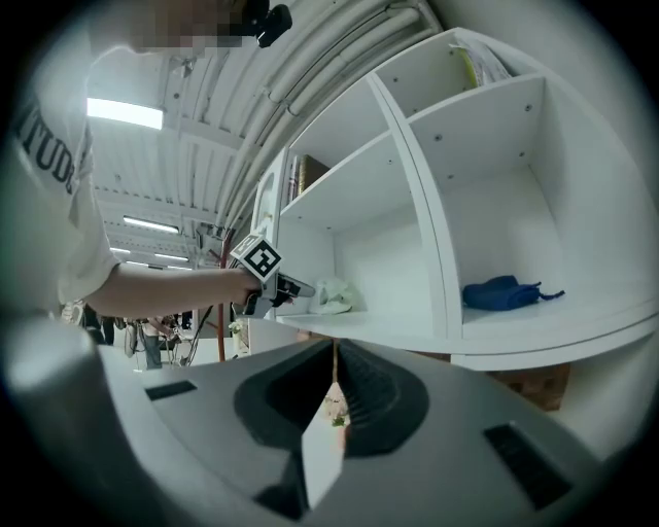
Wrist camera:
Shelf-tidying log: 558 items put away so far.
How far back from the lens is pixel <388, 184>? Use inches. -> 13
Can you tell how far pixel <255, 186> is from the camera? Use inches. -> 63
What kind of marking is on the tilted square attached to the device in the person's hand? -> It has a black-and-white, blocky square marker pattern.
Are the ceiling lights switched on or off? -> The ceiling lights are switched on.
The pack located at <336, 296> is how far from the camera? Use inches. -> 18
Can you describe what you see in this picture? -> I see a person in a white T-shirt holding a gripper-like device by white shelves that hold a blue cloth item, a pale green bag and some books, with dark gripper jaws in the foreground.
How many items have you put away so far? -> I have put away 558 items so far.
